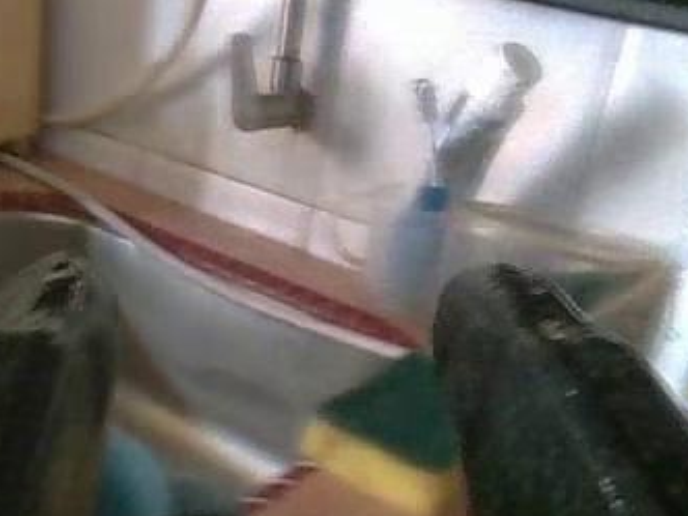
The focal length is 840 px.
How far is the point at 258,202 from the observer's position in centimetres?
67.9

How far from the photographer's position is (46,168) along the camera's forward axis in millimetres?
742

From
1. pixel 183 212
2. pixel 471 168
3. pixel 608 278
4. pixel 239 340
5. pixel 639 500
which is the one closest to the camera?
pixel 639 500

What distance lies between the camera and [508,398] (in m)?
0.08

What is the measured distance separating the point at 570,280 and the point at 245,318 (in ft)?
0.75

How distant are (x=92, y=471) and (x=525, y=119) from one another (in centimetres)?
50.0

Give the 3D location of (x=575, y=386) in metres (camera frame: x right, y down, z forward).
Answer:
(0.019, 0.011, 0.074)

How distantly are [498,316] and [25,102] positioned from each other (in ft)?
2.45

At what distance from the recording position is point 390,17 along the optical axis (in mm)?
583

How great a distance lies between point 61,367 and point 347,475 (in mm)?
323

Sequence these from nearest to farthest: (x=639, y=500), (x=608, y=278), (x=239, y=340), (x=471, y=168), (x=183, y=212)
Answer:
1. (x=639, y=500)
2. (x=608, y=278)
3. (x=471, y=168)
4. (x=239, y=340)
5. (x=183, y=212)

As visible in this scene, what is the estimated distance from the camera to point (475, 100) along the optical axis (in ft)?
1.57

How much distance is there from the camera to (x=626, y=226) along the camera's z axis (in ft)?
1.73

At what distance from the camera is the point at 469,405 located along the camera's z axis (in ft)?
0.31

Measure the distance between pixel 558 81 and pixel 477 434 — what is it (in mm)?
475

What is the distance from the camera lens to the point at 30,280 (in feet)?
0.29

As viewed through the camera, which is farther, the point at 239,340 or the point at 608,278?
the point at 239,340

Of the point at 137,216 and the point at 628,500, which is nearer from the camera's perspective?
the point at 628,500

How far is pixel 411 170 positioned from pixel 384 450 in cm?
26.8

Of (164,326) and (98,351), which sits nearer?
(98,351)

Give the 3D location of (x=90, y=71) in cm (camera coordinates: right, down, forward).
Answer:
(-23.7, -17.5, 75.2)

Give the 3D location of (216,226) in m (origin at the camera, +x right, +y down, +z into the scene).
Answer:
(-0.105, -0.026, 0.679)

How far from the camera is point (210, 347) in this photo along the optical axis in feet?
2.02
